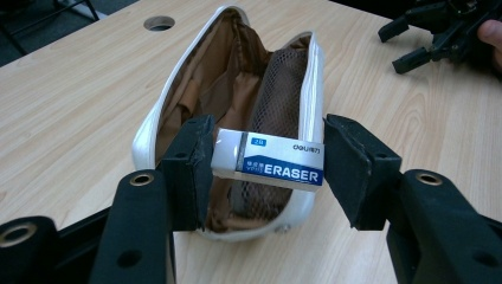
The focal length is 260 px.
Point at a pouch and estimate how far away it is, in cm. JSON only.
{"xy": [239, 82], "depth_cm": 32.0}
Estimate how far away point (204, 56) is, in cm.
21.9
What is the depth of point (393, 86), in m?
0.343
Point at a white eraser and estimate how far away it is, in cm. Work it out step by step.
Position in the image: (258, 157)
Edge pixels: (265, 184), (272, 136)
Size in pixels = sqrt((272 - 265)^2 + (184 - 136)^2) = 49 px
True size ≈ 2.0 cm
Depth = focal length * true size / size in pixels = 260 * 2.0 / 49 = 10.6 cm
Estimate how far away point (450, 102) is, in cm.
33.0
